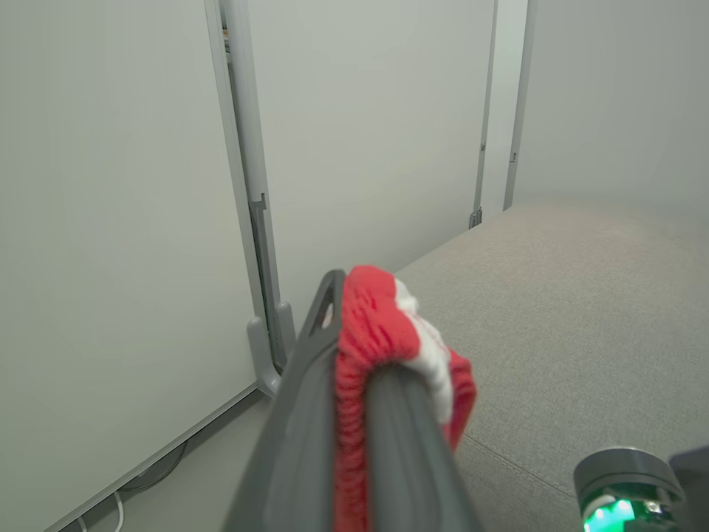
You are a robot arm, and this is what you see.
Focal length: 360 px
Depth estimate for the surface at <205, 411>, please. No need to be exact. Tell me briefly.
About 0.74m from the camera.

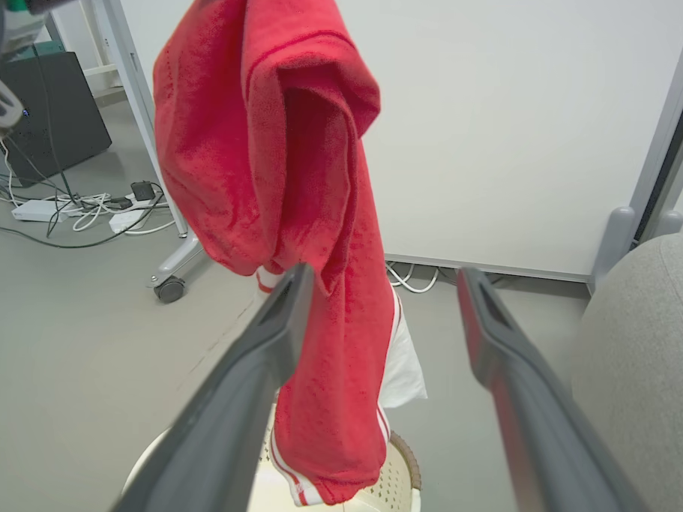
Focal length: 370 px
Depth estimate for the surface at <83, 248>, please. No need to be exact. Tell me briefly.
About 1.16m from the camera.

